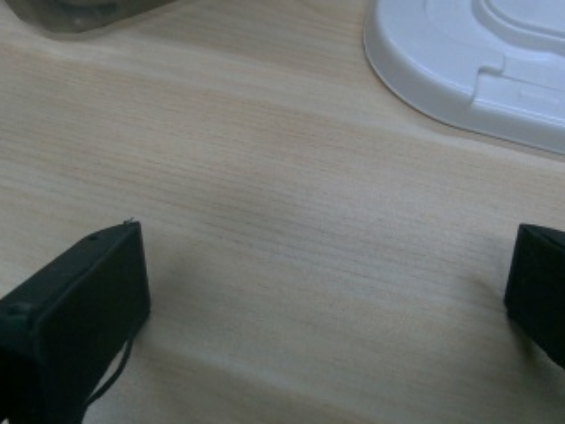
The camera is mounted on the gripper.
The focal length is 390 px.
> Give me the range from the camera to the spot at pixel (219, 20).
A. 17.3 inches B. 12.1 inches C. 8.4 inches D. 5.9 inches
D.
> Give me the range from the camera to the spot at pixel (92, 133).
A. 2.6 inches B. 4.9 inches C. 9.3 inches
B.
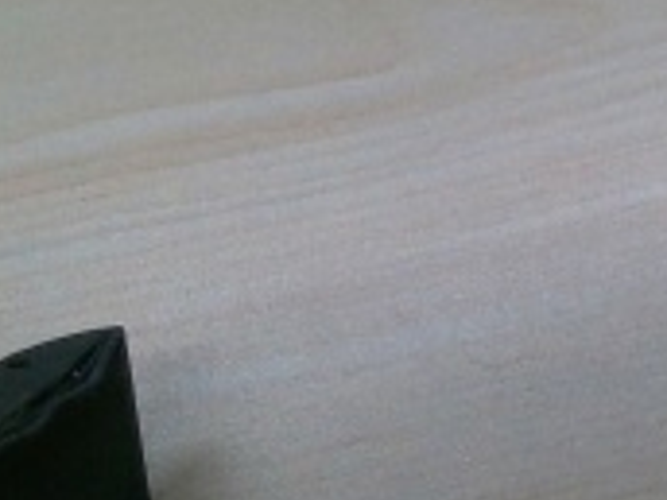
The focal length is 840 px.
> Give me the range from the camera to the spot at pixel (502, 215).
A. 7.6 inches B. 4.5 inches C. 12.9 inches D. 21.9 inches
B.
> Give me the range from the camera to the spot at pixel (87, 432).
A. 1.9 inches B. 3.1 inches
B.
